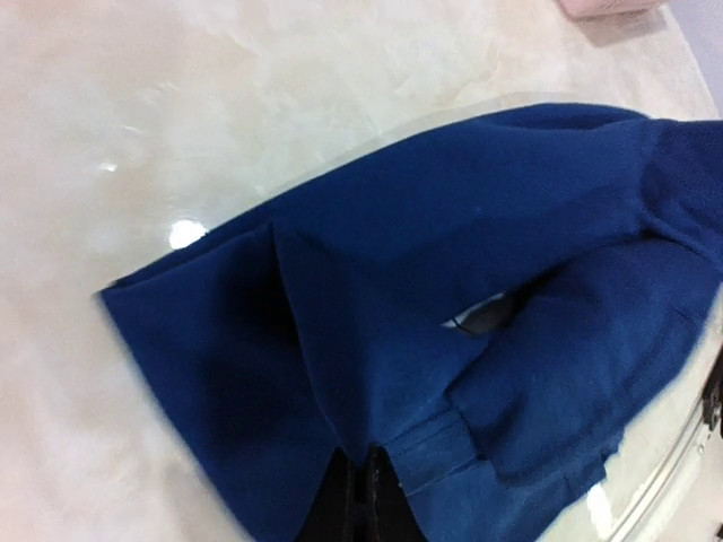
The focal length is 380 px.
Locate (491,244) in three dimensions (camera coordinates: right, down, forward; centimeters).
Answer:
(5.5, -0.8, 15.1)

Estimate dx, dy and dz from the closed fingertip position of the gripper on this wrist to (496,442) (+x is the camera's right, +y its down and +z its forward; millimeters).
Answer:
(50, 13, 33)

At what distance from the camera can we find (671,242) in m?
0.135

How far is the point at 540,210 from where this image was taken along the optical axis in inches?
5.91

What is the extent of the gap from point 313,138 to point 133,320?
0.318ft

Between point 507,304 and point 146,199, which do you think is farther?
point 507,304

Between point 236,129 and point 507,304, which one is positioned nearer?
point 236,129

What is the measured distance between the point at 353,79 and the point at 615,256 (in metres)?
0.133

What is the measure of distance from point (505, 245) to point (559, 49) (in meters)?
0.151

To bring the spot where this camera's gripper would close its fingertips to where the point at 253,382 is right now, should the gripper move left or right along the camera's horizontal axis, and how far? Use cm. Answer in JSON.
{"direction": "left", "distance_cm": 3.8}

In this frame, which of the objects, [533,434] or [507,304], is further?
[507,304]

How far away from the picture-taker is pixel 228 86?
0.442 ft

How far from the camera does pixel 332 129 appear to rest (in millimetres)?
148

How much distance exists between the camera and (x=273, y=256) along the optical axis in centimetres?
13.4

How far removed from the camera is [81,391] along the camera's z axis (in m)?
0.116

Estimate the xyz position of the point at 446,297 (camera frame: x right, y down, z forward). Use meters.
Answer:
(0.035, 0.013, 0.151)

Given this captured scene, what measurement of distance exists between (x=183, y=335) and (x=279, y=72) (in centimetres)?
10.9

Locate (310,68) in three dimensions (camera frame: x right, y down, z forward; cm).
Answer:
(-2.0, -8.2, 14.5)

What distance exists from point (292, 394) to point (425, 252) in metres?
0.075

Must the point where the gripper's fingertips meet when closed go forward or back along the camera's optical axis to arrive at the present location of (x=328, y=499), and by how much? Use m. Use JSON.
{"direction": "back", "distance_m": 0.025}

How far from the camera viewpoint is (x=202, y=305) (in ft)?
0.418

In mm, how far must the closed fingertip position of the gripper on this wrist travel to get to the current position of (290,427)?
48

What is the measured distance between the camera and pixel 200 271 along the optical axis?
12.7cm

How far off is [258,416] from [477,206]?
0.390 feet

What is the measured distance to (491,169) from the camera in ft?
0.491
